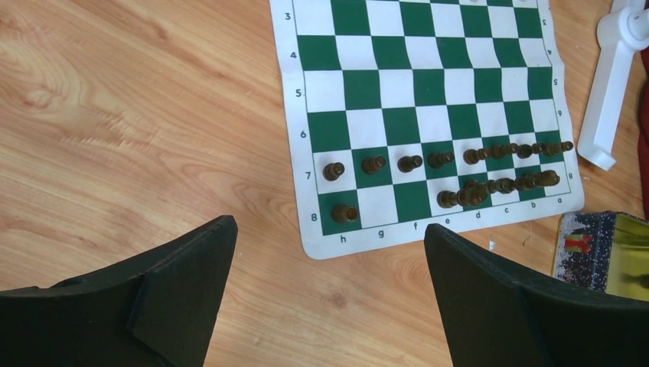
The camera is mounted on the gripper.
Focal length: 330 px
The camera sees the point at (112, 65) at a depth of 0.257 meters.
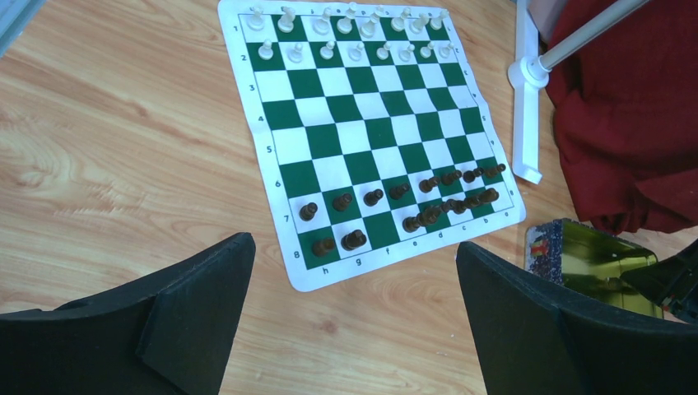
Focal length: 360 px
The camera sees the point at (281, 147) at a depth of 0.372 meters.
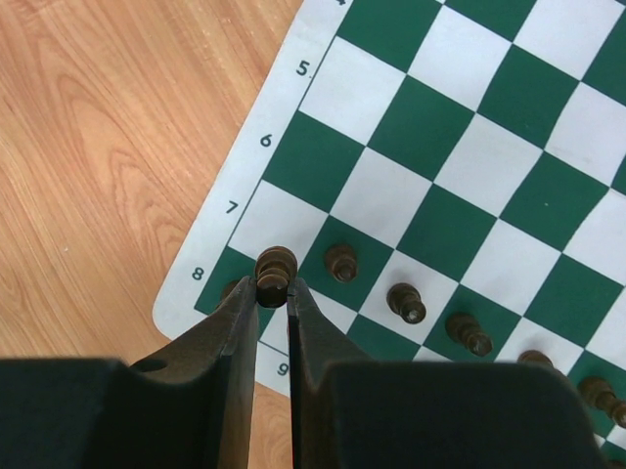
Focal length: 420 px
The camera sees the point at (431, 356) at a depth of 0.218 meters.
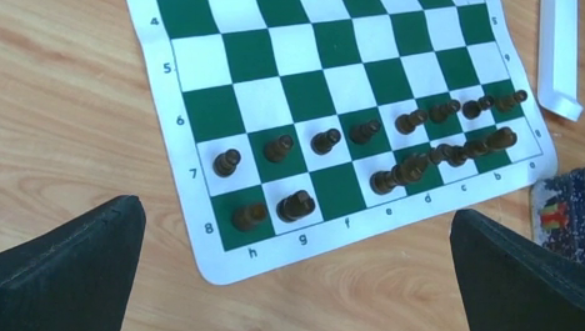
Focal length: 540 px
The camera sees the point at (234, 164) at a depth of 0.345 meters.
